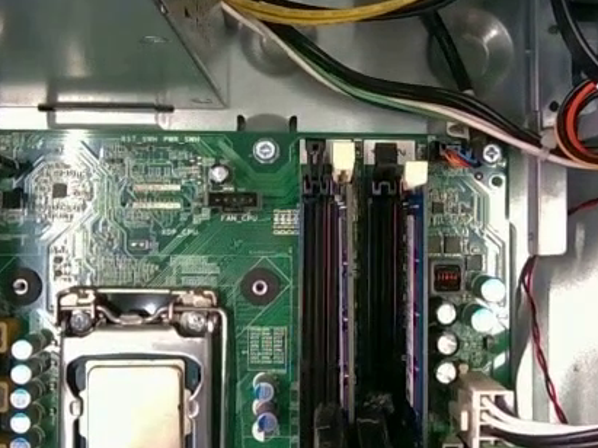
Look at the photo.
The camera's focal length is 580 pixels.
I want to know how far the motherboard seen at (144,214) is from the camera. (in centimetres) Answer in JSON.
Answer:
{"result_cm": 18.5}
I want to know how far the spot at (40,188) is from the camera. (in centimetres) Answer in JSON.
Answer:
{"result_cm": 18.5}
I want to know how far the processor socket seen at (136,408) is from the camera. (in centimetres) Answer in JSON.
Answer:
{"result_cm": 18.0}
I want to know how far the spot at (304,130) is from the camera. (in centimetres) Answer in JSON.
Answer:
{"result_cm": 19.4}
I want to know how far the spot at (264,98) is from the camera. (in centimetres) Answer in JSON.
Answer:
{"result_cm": 19.5}
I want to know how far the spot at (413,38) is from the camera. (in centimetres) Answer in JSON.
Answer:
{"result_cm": 19.5}
